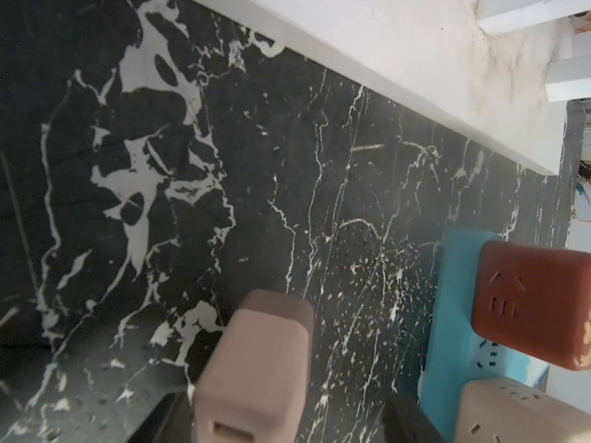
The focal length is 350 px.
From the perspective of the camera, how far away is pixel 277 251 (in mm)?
147

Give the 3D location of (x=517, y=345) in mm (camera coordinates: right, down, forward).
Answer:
(124, 65, 200)

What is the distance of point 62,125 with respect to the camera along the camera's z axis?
9.3cm

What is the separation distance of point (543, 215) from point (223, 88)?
0.427m

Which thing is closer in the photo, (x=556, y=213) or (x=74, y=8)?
(x=74, y=8)

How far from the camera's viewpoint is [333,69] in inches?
6.21

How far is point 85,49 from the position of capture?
95 mm

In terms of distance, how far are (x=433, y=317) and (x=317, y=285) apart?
0.120 meters

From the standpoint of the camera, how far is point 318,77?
154mm

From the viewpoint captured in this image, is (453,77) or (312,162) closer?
(312,162)

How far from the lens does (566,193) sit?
1.579ft

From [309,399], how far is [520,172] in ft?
0.998

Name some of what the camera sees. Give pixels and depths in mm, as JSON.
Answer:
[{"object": "small pink plug", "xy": [253, 396], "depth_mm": 87}]

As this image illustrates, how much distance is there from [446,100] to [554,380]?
1.771 ft

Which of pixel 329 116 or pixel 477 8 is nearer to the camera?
pixel 329 116

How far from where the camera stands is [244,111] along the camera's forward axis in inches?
5.14

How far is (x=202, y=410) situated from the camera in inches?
3.46

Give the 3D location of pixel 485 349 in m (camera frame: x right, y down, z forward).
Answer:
(0.123, 0.078, 0.232)
